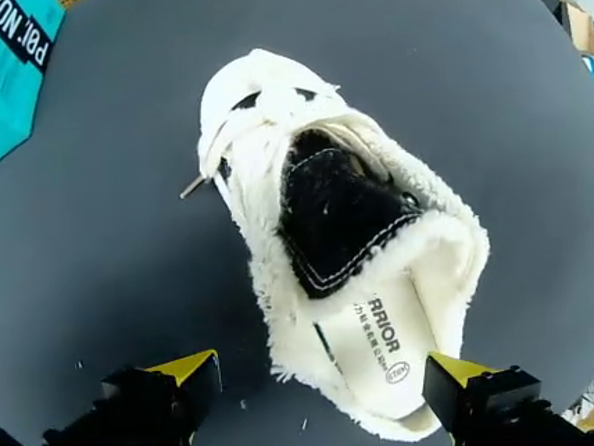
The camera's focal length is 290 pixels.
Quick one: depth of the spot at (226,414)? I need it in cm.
17.0 centimetres.
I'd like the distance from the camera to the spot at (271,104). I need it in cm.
12.5 centimetres.
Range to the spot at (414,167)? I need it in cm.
11.1 centimetres.
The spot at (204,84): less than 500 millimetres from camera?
Yes.
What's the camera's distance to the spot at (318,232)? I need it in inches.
3.7 inches.
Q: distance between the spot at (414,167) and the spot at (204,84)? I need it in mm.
182 millimetres.
